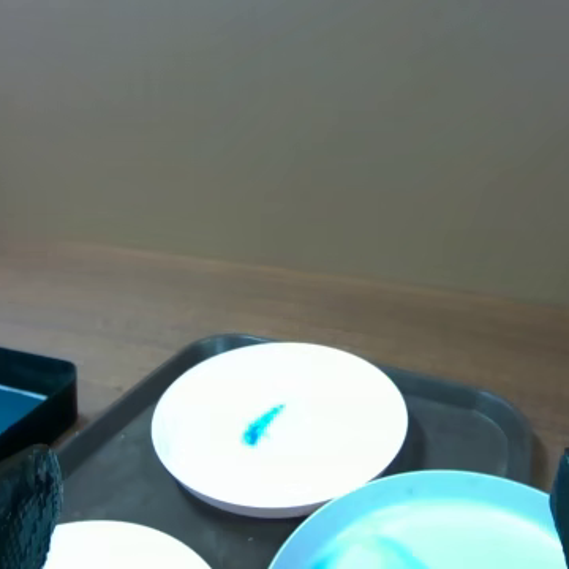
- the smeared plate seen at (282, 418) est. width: 176 mm
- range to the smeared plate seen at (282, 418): 394 mm
